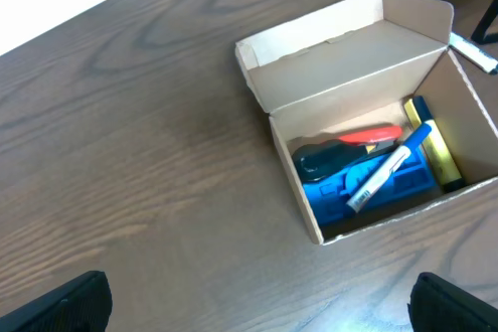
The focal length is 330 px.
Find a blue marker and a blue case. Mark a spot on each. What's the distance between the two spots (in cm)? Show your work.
Blue marker: at (369, 188), depth ≈ 35.7 cm
Blue case: at (329, 192), depth ≈ 38.2 cm
Difference across the image ≈ 3.9 cm
Depth difference = 38.2 - 35.7 = 2.5 cm
Straight-line distance = √(difference across the image² + depth difference²) = √(3.9² + 2.5²) = 4.6 cm
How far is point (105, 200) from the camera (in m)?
0.43
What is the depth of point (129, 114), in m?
0.45
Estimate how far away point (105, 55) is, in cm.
47.7
